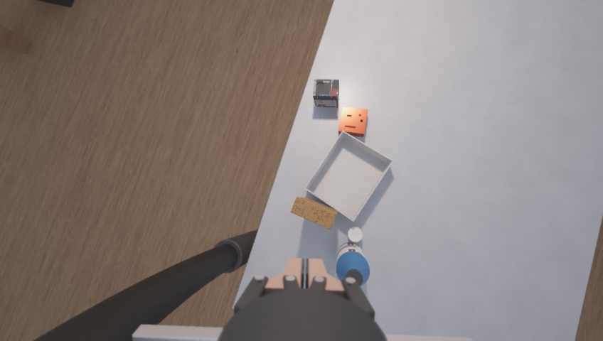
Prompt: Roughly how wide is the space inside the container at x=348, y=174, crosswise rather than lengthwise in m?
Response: Approximately 0.143 metres

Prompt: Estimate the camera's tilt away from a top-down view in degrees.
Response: Approximately 12 degrees

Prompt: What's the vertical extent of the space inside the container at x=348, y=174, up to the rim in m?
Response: Approximately 0.052 metres

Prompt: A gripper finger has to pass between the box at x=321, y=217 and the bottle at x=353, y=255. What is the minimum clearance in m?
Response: Approximately 0.063 metres

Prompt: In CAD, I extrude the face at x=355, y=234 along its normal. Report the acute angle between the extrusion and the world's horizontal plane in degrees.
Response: Approximately 90 degrees

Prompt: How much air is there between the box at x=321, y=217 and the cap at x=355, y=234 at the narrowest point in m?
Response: Approximately 0.044 metres

